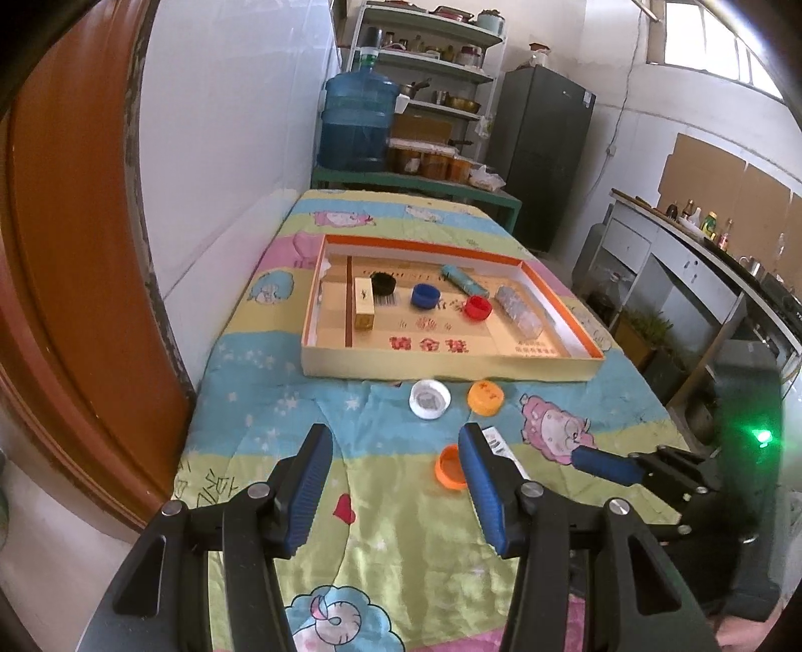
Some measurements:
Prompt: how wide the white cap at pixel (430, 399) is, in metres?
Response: 0.032 metres wide.

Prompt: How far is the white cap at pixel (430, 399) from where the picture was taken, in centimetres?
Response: It's roughly 23.7 centimetres from the lens.

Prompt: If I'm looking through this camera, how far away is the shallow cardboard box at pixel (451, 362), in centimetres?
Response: That's 24.0 centimetres.

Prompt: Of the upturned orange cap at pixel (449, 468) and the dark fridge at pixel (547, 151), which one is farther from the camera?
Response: the dark fridge

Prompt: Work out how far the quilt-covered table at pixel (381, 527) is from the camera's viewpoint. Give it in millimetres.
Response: Looks like 158 millimetres.

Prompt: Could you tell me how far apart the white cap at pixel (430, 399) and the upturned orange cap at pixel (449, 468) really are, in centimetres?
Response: Just about 6.1 centimetres.

